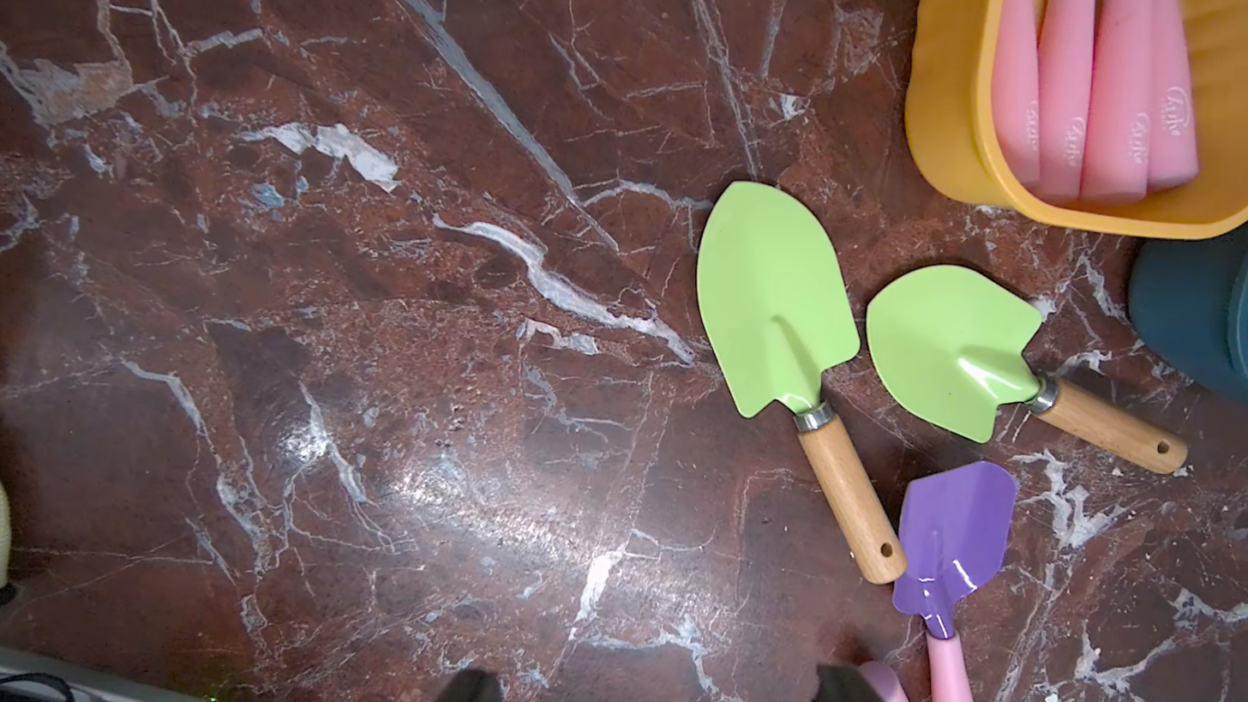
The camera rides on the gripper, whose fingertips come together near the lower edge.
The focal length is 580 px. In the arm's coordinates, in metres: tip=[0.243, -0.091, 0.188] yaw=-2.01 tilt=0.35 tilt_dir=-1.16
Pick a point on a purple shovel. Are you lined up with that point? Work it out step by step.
Purple shovel: pixel (1142, 111)
Where the gripper would land: (565, 404)
Offset right in the picture ≈ 0.252 m
Offset up in the picture ≈ 0.122 m
Picture right, in the arm's axes = (cos(yaw), sin(yaw)) = (cos(-2.01), sin(-2.01)) = (-0.425, -0.905)
Picture up, in the arm's axes = (-sin(yaw), cos(yaw)) = (0.905, -0.425)
Move = offset right · picture right + offset up · picture up = 0.252 · (-0.425, -0.905) + 0.122 · (0.905, -0.425) = (0.003, -0.280) m
Goal = tip + move = (0.243, -0.091) + (0.003, -0.280) = (0.246, -0.371) m
Length of the move = √(0.003² + (-0.280)²) = 0.280 m
Lined up (within 0.02 m)? 0.280 ≥ 0.02, so no
